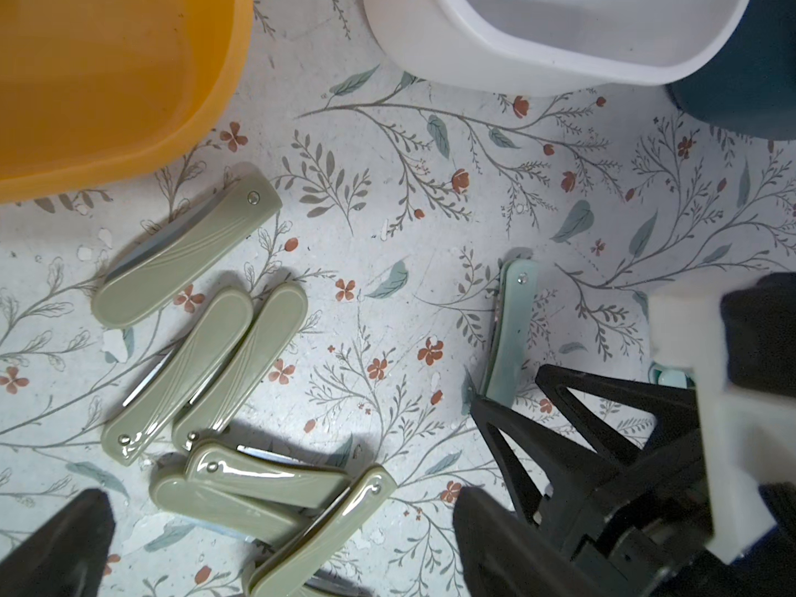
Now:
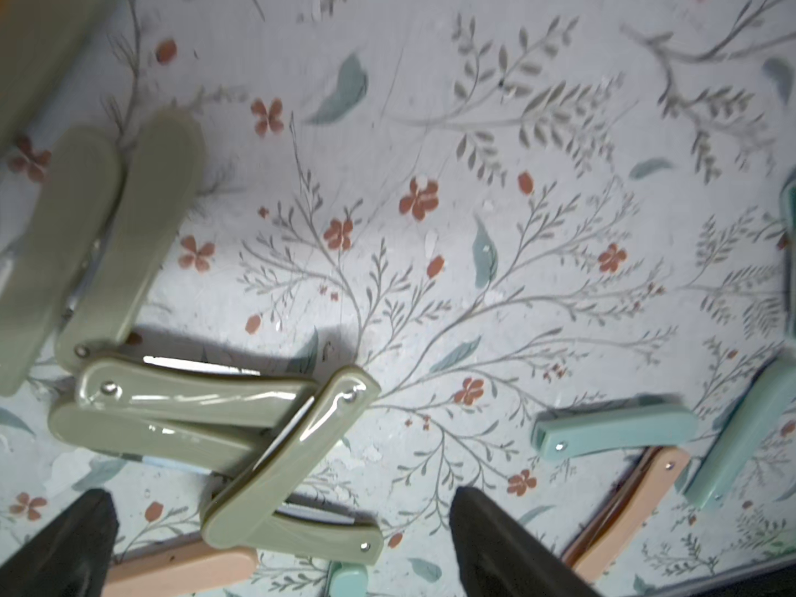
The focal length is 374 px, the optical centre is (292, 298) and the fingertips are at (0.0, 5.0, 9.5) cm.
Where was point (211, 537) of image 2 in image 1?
out of view
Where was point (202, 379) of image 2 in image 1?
[275, 466]
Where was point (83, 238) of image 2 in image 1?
[218, 358]
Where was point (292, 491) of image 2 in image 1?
[322, 564]
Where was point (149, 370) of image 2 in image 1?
[241, 456]
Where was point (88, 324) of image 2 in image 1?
[203, 417]
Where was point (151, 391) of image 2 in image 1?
[239, 472]
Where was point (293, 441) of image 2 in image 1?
[332, 521]
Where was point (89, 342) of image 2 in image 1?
[201, 430]
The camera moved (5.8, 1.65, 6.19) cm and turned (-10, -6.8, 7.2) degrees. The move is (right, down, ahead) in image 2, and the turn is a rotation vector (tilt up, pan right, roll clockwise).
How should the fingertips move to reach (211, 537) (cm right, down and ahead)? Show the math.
Match in image 1: out of view, so can't triangulate
Depth ≈ 16.9 cm
Right of the camera ≈ -3.6 cm
Down from the camera ≈ 10.1 cm
Offset = (right, down, depth) - fingertips = (-3.6, 10.1, 16.9) - (0.0, 5.0, 9.5) = (-3.6, 5.1, 7.4) cm
Would closing now pinch that exact spot? no
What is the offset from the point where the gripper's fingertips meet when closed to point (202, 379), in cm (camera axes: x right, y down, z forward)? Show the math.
Match in image 1: (275, 466)
Lens distortion: small
Without the rotation = (275, 466) rotated by (10, 6.8, -7.2) degrees = (335, 391)
Parallax in x = 335 - 202 = 133 px
Pixels from centre = 335 - 292 = 43 px
Depth = (focal length * move right - pixels from centre * move ahead) / parallax = (374 * 5.8 - 43 * 6.19) / 133 = (2169.2 - 266.17) / 133 = 1903.03 / 133 = 14.3 cm
Right of the camera ≈ -3.5 cm
Down from the camera ≈ 2.9 cm
Offset = (right, down, depth) - fingertips = (-3.5, 2.9, 14.3) - (0.0, 5.0, 9.5) = (-3.5, -2.1, 4.8) cm
Would closing now pinch that exact spot? no
